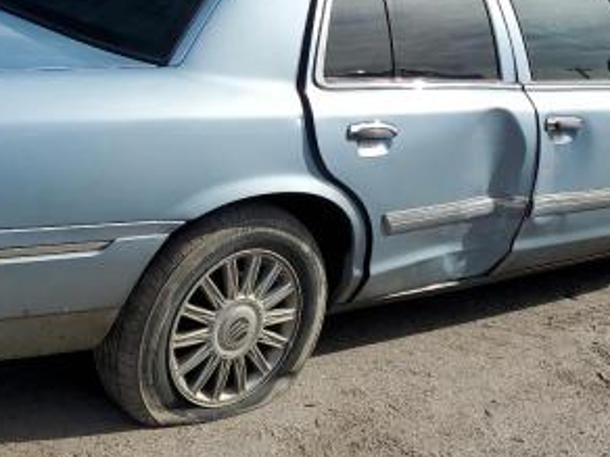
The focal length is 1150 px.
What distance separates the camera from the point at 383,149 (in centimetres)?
362

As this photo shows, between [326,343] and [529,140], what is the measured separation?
104cm

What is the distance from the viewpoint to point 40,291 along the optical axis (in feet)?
9.70

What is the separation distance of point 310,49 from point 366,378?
48.1 inches

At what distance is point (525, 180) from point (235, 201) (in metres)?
1.36

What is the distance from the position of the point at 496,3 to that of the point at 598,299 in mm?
1671

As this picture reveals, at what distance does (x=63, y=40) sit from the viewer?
330cm

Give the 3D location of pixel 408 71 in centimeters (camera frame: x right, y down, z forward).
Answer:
(34, -51, 378)

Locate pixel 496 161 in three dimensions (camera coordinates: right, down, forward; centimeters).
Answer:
(66, -23, 405)

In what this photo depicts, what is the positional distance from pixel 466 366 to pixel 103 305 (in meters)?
1.66

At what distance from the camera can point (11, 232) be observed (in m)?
2.85

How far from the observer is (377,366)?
13.7ft

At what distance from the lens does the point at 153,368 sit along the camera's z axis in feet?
10.9

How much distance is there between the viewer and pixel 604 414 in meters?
4.12

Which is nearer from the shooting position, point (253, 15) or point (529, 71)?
point (253, 15)

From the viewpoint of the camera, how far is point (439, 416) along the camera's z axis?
3878mm

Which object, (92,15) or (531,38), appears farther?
(531,38)

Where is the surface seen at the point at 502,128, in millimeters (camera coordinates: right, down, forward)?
(681, -350, 4048)

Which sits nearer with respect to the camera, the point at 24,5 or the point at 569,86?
the point at 24,5

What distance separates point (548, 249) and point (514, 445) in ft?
3.14

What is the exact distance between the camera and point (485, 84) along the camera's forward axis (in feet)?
13.2
